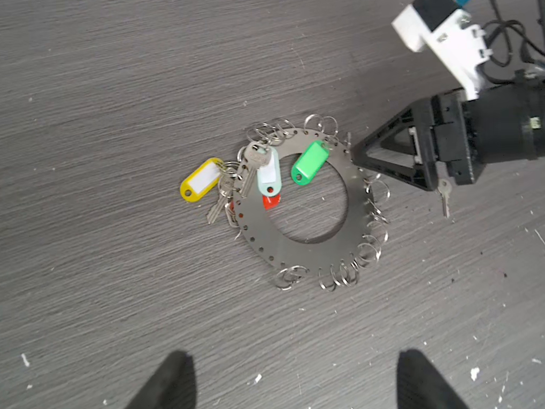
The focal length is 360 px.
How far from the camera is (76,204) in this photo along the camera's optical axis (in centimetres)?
33.0

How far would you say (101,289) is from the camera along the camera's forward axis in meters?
0.31

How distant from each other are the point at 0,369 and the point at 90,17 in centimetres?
31.7

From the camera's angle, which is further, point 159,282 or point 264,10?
point 264,10

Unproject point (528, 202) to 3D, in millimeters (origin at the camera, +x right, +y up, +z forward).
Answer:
(281, 3, 379)

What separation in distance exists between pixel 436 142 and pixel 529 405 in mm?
242

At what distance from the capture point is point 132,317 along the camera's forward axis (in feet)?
1.02

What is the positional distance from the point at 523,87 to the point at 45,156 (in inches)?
15.86

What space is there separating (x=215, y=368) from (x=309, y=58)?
30.7cm

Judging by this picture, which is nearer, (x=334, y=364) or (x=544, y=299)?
(x=334, y=364)

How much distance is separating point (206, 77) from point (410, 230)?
10.18 inches

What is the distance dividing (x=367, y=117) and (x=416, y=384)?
333 mm

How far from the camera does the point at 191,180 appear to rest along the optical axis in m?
0.34

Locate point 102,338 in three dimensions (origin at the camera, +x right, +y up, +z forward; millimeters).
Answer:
(-134, -97, 305)

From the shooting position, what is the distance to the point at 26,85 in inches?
13.97

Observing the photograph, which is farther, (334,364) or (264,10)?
(264,10)

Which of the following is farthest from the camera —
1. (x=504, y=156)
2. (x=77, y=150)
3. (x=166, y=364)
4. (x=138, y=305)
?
(x=77, y=150)

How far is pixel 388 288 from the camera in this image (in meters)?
0.34

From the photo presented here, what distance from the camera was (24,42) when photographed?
1.202 ft

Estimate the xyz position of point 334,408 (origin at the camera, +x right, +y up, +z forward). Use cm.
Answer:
(5.2, -15.5, 31.0)

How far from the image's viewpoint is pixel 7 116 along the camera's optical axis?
34.5cm

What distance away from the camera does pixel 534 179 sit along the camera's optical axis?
0.39 metres

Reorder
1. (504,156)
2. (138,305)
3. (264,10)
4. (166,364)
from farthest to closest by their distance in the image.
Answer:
(264,10), (138,305), (504,156), (166,364)
